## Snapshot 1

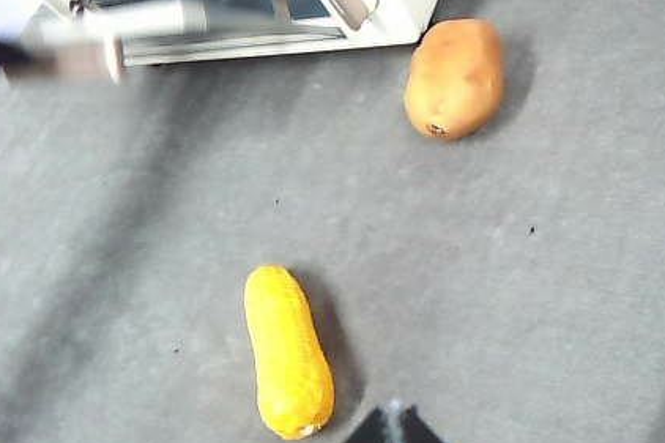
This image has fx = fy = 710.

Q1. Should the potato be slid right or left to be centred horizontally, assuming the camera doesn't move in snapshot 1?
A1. Left

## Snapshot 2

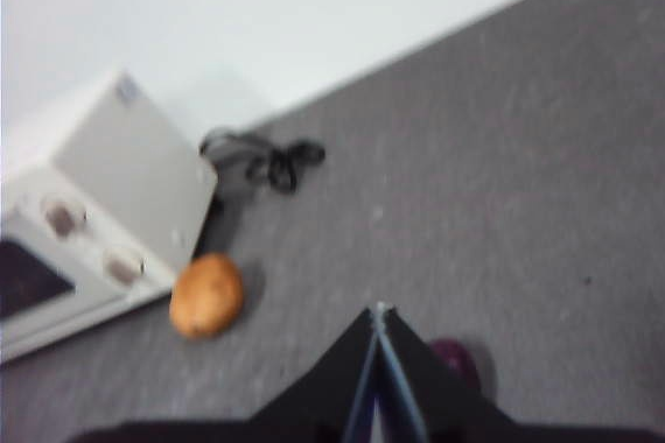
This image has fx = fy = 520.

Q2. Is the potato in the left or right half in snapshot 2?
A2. Left

